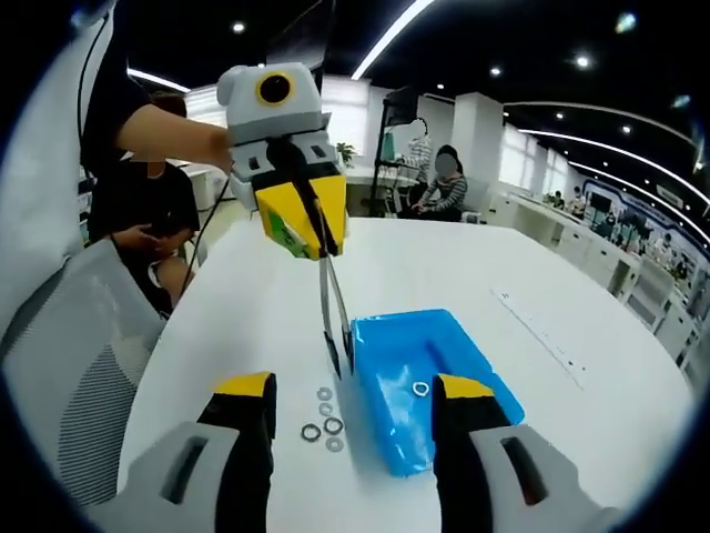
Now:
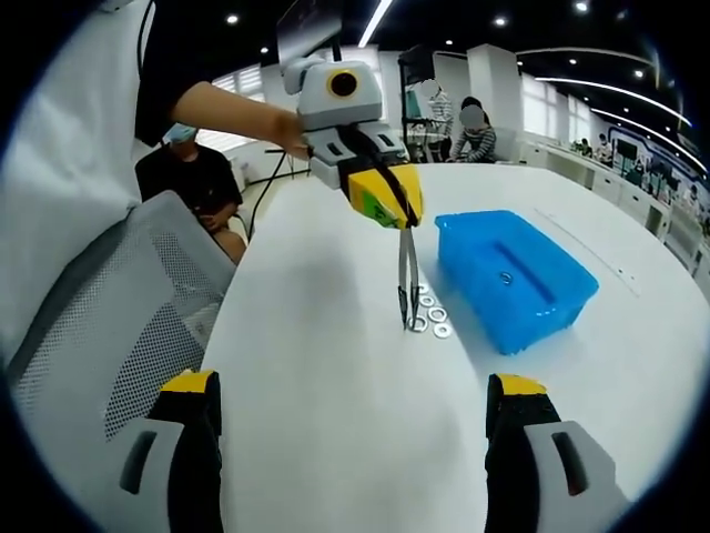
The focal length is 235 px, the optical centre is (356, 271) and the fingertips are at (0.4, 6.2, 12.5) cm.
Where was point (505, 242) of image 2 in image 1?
[435, 341]
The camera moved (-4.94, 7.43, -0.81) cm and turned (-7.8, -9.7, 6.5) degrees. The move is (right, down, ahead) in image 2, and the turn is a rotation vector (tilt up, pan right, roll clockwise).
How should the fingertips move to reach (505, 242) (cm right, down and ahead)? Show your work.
In image 1: (435, 341)
Lens distortion: too large to triangulate
Depth ≈ 26.8 cm
Right of the camera ≈ 20.0 cm
Down from the camera ≈ -3.8 cm
Offset = (right, down, depth) − fingertips = (20.0, -3.8, 26.8) − (0.4, 6.2, 12.5) = (19.6, -10.0, 14.3) cm
Between the fingers? no
